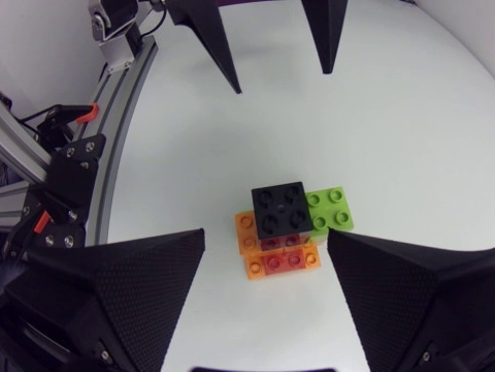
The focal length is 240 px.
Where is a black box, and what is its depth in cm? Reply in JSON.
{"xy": [279, 200], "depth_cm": 14.8}
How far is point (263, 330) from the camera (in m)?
0.178
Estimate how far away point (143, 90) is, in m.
0.340
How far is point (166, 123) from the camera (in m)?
0.299
